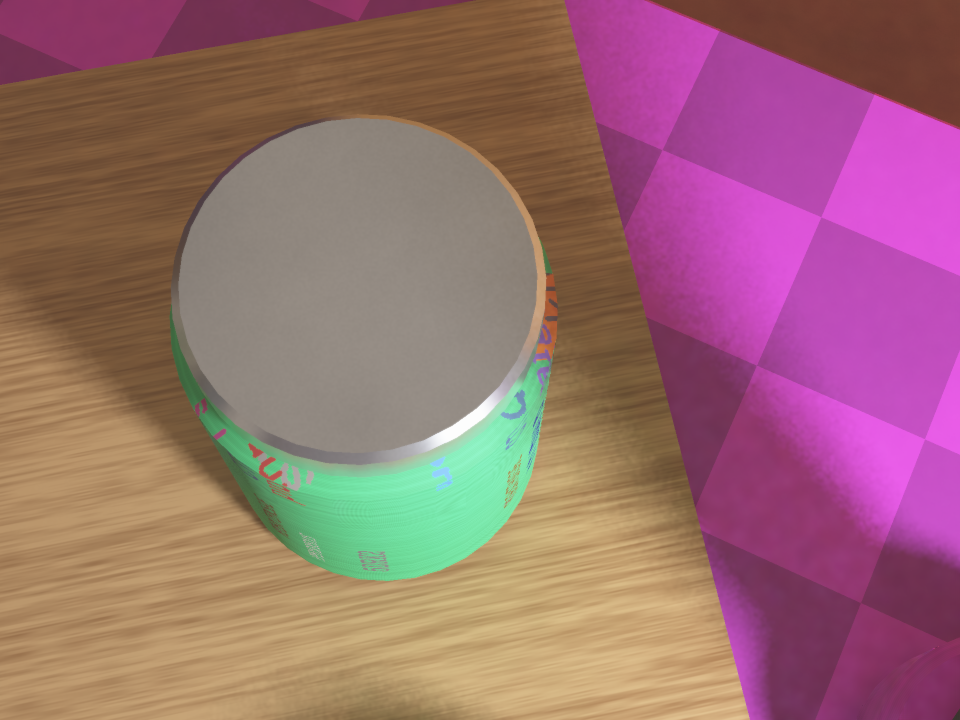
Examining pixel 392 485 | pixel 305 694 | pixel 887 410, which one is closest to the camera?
pixel 392 485

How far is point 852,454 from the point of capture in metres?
0.45

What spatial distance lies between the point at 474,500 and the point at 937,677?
13.1 centimetres

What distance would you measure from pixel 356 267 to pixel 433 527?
7.7 cm

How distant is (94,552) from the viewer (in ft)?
1.44

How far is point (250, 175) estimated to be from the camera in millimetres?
337

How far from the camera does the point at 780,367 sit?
45.8cm

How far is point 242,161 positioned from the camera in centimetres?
33.9

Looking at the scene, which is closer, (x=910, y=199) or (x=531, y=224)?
(x=531, y=224)

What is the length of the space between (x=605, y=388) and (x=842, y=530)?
0.263ft

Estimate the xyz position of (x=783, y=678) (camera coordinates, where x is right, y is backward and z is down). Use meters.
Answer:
(0.085, -0.429, 0.090)

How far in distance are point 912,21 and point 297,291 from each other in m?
0.65

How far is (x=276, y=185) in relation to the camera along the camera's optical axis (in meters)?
0.34

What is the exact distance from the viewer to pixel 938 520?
0.44 meters

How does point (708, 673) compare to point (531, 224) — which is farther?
point (708, 673)

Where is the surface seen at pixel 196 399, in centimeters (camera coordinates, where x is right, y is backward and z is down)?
(-6.3, -34.0, 0.9)

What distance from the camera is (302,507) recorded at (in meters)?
0.35

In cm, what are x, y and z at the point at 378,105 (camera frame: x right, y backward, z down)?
(-3.2, -48.3, -8.1)

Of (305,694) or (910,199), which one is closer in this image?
(305,694)

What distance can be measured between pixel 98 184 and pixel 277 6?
8.3 cm

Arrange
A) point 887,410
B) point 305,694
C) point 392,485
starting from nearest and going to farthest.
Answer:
point 392,485
point 305,694
point 887,410

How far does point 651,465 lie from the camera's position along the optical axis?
0.45 meters

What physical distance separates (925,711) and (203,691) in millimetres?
195
